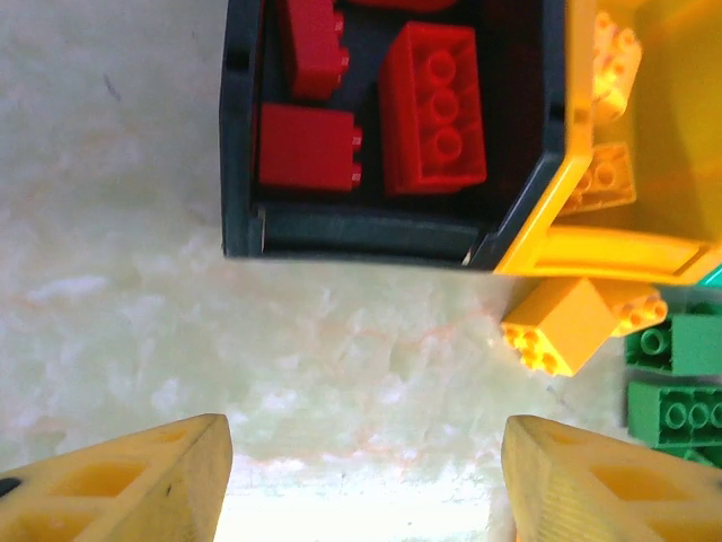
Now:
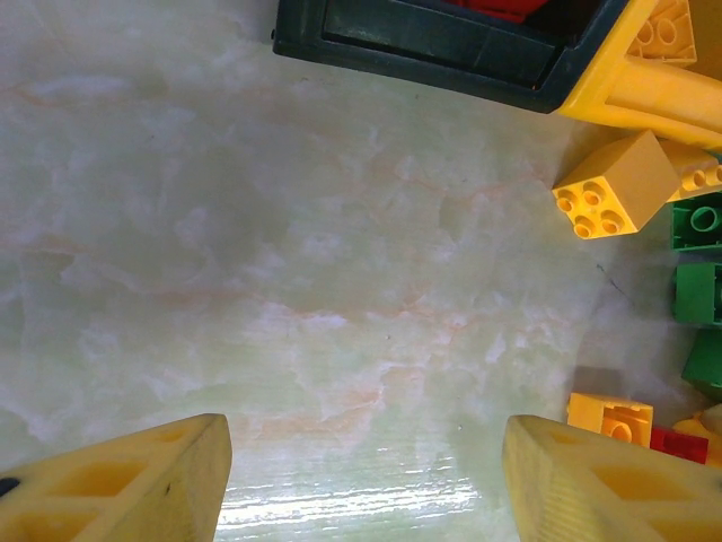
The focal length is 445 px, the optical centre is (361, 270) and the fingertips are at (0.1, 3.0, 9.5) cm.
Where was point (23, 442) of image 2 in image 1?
out of view
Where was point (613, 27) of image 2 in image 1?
[529, 216]
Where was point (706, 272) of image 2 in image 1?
[652, 394]
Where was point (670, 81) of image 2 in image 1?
[597, 242]
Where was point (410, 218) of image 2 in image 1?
[361, 366]
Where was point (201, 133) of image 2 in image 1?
[171, 314]
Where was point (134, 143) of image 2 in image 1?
[114, 330]
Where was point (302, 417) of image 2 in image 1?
out of view
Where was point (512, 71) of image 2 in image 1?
[443, 248]
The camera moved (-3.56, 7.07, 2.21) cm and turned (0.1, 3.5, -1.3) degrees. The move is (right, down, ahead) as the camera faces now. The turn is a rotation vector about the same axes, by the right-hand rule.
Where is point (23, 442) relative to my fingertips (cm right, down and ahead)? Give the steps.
Match in image 1: out of view, so can't triangulate
Depth by eye ≈ 14.8 cm
Right of the camera ≈ -11.4 cm
Down from the camera ≈ 5.8 cm
From the fingertips = (right, down, depth) - fingertips = (-11.4, 5.8, 14.8) - (0.1, 3.0, 9.5) = (-11.5, 2.8, 5.3) cm
Would closing now pinch that exact spot? no
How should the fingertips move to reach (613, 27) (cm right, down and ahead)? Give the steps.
Match in image 1: (529, 216)
Lens distortion: small
Without the rotation = (529, 216) rotated by (-0.1, -3.5, 1.3) degrees = (500, 221)
Disparity in y = 221 - 27 = 194 px
Pixels from centre = 221 - 270 = -49 px
Depth = (focal length × move down - pixels from centre × move ahead) / disparity = (445 × 7.07 - (-49) × 2.21) / 194 = (3146.15 - (-108.29)) / 194 = 3254.44 / 194 = 16.8 cm
Right of the camera ≈ 9.7 cm
Down from the camera ≈ -9.3 cm
From the fingertips = (right, down, depth) - fingertips = (9.7, -9.3, 16.8) - (0.1, 3.0, 9.5) = (9.6, -12.3, 7.3) cm
Would closing now pinch that exact spot? no
